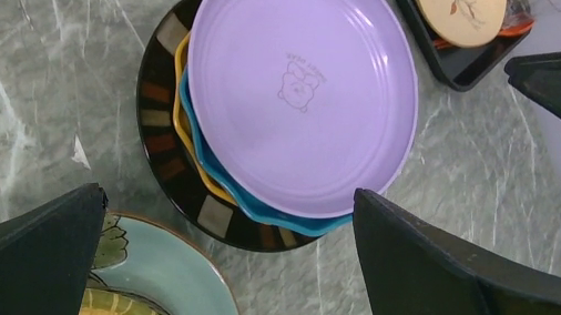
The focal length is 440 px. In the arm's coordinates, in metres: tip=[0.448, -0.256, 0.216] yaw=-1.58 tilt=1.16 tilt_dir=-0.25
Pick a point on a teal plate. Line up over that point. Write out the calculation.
Teal plate: at (161, 268)
Going straight down, the gripper lands at: (131, 214)
Offset right in the picture ≈ 0.024 m
Offset up in the picture ≈ -0.032 m
Picture right, in the arm's axes = (cos(yaw), sin(yaw)) = (cos(-1.58), sin(-1.58)) = (-0.009, -1.000)
Picture up, in the arm's axes = (-sin(yaw), cos(yaw)) = (1.000, -0.009)
Move = offset right × picture right + offset up × picture up = 0.024 × (-0.009, -1.000) + (-0.032) × (1.000, -0.009) = (-0.032, -0.024) m
New position = tip + move = (0.448, -0.256) + (-0.032, -0.024) = (0.416, -0.280) m
Distance to move = √((-0.032)² + (-0.024)²) = 0.040 m
Lined up already (within 0.02 m)? 0.040 ≥ 0.02, so no
